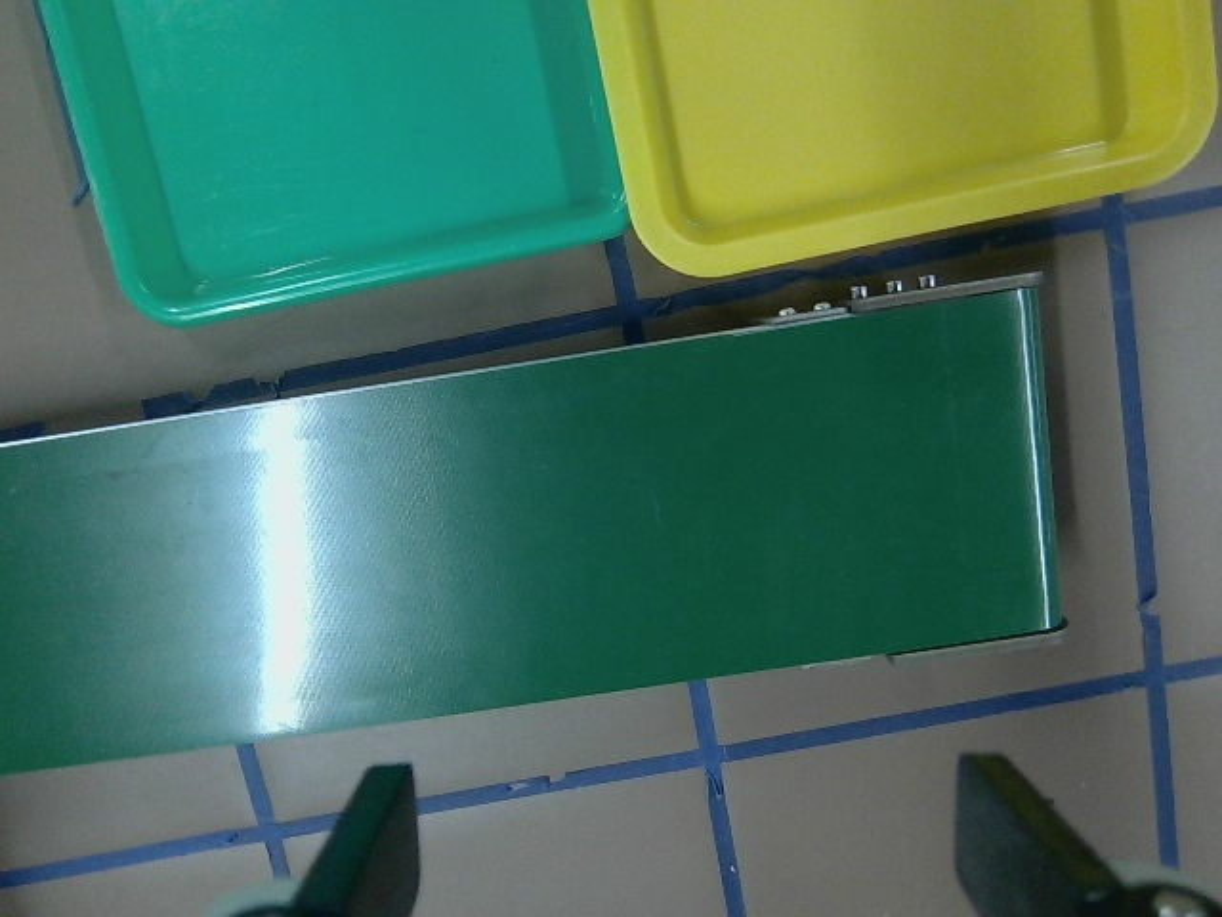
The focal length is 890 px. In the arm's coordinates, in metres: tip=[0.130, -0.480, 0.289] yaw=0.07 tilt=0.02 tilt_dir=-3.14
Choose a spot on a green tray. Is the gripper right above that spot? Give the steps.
Green tray: at (298, 151)
Where the gripper would land: (652, 534)
Gap right in the image ≈ -0.165 m
Gap up in the image ≈ 0.177 m
Image right, in the arm's axes = (cos(yaw), sin(yaw)) = (cos(0.07), sin(0.07)) = (0.998, 0.070)
Image up, in the arm's axes = (-sin(yaw), cos(yaw)) = (-0.070, 0.998)
Move = gap right * image right + gap up * image up = -0.165 * (0.998, 0.070) + 0.177 * (-0.070, 0.998) = (-0.177, 0.165) m
Target = tip + move = (0.130, -0.480) + (-0.177, 0.165) = (-0.047, -0.315) m
Distance to move = sqrt((-0.177)^2 + 0.165^2) = 0.242 m
Lined up (within 0.02 m)? 0.242 >= 0.02, so no
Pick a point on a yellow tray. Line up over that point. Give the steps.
Yellow tray: at (791, 128)
Where the gripper would land: (652, 534)
Gap right in the image ≈ 0.069 m
Gap up in the image ≈ 0.183 m
Image right, in the arm's axes = (cos(yaw), sin(yaw)) = (cos(0.07), sin(0.07)) = (0.998, 0.070)
Image up, in the arm's axes = (-sin(yaw), cos(yaw)) = (-0.070, 0.998)
Move = gap right * image right + gap up * image up = 0.069 * (0.998, 0.070) + 0.183 * (-0.070, 0.998) = (0.056, 0.187) m
Target = tip + move = (0.130, -0.480) + (0.056, 0.187) = (0.186, -0.293) m
Distance to move = sqrt(0.056^2 + 0.187^2) = 0.195 m
Lined up before the move (within 0.02 m)? 0.195 >= 0.02, so no
